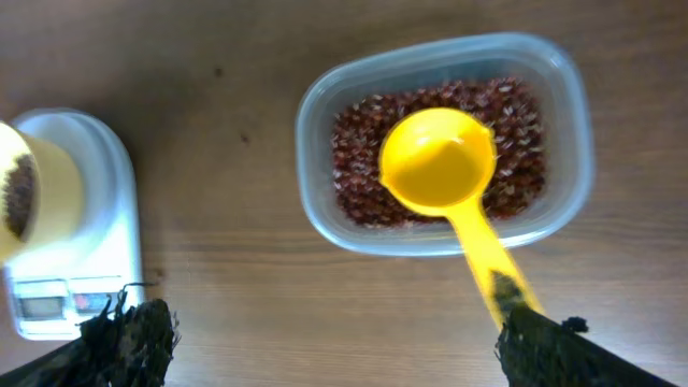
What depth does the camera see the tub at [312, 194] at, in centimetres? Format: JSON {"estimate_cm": 21.8}
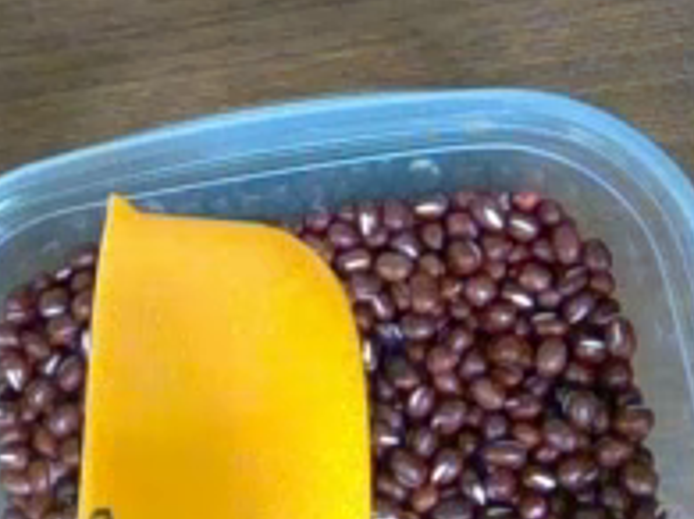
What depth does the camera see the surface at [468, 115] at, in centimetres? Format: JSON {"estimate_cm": 23.0}
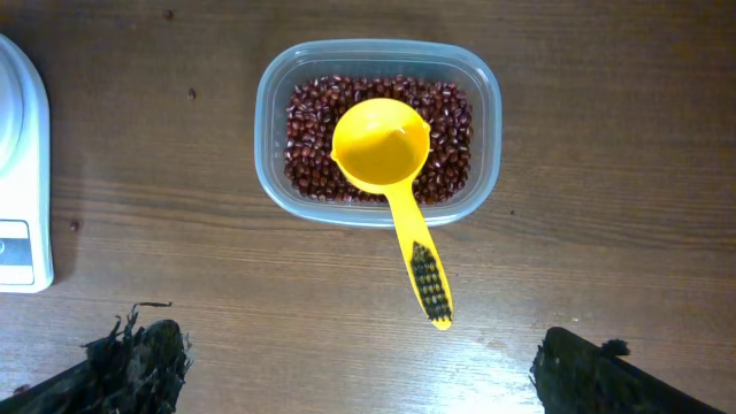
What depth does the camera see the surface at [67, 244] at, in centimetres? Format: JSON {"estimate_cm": 32.3}
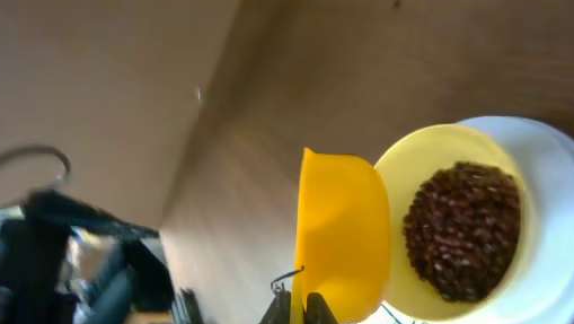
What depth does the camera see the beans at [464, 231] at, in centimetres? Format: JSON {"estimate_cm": 22.9}
